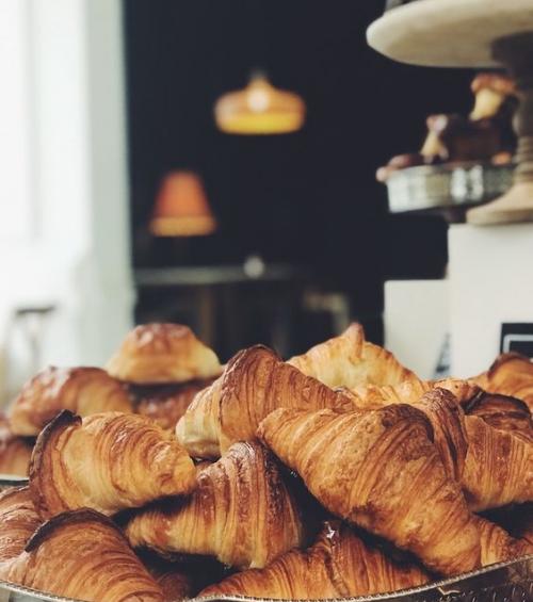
How far apart are the small pastry near (163, 356) and the golden brown croissant near (324, 572) in real space, point to point (metres)? No need to be exact. Answer in a sentence. The segment joining the small pastry near (163, 356) and the golden brown croissant near (324, 572) has a length of 0.53 meters.
Okay, the golden brown croissant near (324, 572) versus the small pastry near (163, 356): which one's closer to the camera? Answer in a sentence. Between the golden brown croissant near (324, 572) and the small pastry near (163, 356), the one more in the foreground is the golden brown croissant.
How far do you reckon point (191, 508) is from point (528, 318) (metres)? No need to be exact. Answer in a sentence. The straight-line distance between point (191, 508) and point (528, 318) is 0.47 meters.
